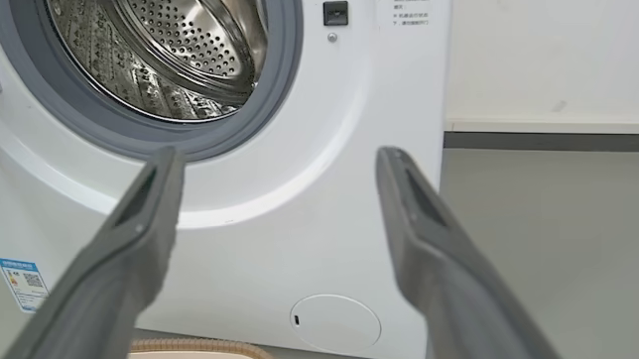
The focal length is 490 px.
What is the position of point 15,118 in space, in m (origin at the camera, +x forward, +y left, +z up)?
(0.555, 0.368, 0.073)

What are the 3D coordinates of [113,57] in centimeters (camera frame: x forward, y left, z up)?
(81.9, 36.4, 21.5)

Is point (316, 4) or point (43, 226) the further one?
point (43, 226)

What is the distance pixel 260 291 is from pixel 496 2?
713mm

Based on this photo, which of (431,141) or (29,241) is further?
(29,241)

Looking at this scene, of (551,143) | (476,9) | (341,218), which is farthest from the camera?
(551,143)

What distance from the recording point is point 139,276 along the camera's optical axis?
8.3 centimetres

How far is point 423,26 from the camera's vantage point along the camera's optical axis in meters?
0.414

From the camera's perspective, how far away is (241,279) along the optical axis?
24.49 inches

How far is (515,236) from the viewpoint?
0.898 meters

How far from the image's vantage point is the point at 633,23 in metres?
0.946

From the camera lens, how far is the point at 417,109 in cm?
45.8

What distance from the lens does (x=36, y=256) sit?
663 mm

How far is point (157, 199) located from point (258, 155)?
0.442m

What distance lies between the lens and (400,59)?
0.433m

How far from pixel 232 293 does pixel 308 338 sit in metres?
0.119

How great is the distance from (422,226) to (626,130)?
1.149 metres

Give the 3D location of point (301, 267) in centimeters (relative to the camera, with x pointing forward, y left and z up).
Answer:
(59.4, 2.4, -10.3)

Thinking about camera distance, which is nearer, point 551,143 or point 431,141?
point 431,141

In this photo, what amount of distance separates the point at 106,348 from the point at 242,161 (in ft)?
1.558

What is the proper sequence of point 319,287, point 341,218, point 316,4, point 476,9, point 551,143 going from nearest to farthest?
point 316,4 < point 341,218 < point 319,287 < point 476,9 < point 551,143

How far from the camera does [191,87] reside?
2.911 ft

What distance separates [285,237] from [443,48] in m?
0.274
